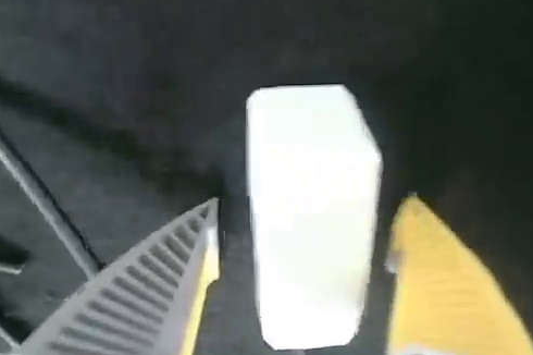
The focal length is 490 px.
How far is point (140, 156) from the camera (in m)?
0.118
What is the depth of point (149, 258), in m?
0.100
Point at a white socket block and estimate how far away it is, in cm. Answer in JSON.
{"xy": [312, 187], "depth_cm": 9.2}
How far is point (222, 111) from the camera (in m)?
0.112
